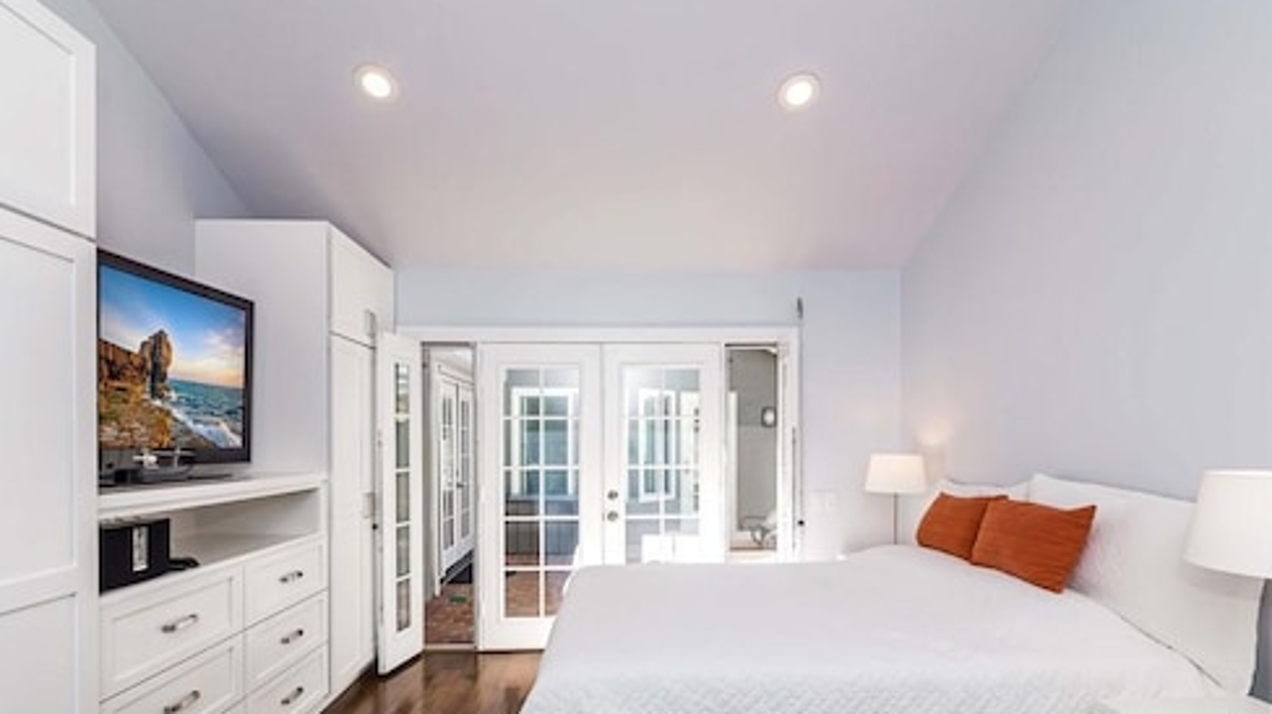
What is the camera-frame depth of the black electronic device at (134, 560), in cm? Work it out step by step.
Edge pixels: (128, 520), (128, 586)
Actual size parallel to the image plane ≈ 18.6 cm
Size in the image = 586 − 520 = 66 px
Focal length ≈ 670 px
Depth = focal length × actual size / size in the image = 670 × 18.6 / 66 = 188.8 cm
